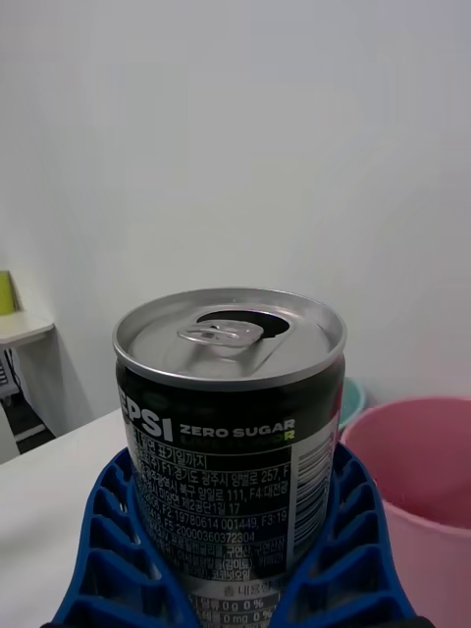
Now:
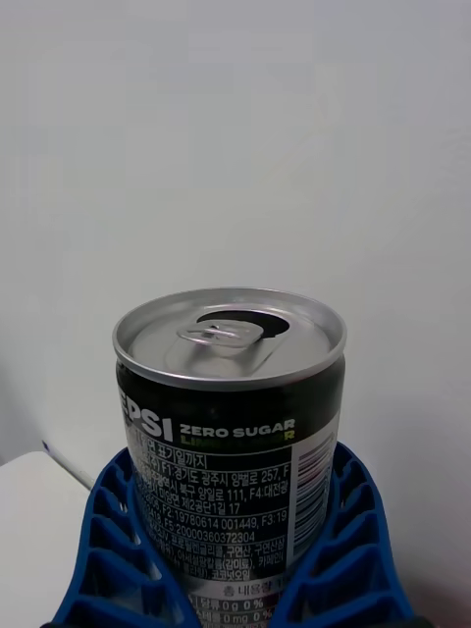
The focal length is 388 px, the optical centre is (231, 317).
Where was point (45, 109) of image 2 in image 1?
[183, 156]
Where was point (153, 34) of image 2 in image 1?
[255, 122]
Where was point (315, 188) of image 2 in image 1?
[337, 197]
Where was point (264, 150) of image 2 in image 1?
[312, 179]
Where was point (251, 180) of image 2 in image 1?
[306, 194]
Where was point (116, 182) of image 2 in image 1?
[227, 197]
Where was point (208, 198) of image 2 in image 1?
[282, 204]
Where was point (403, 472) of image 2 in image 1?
[386, 344]
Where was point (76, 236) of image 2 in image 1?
[195, 232]
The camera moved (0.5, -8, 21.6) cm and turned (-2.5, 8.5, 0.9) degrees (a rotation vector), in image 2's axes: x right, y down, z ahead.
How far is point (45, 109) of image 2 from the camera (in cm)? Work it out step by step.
In image 1: (183, 156)
Lens distortion: small
With the camera's turn undone = (183, 156) rotated by (2.5, -8.5, -0.9) degrees = (119, 132)
Disparity in x = 119 − 45 = 74 px
Pixels from centre = 119 − 231 = -112 px
Depth = (focal length × move right − pixels from centre × move ahead) / disparity = (388 × 0.5 − (-112) × 21.6) / 74 = (194 − (-2419.2)) / 74 = 2613.2 / 74 = 35.3 cm
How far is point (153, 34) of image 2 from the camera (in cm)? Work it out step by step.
In image 1: (255, 122)
Lens distortion: too large to triangulate
Depth ≈ 23.7 cm
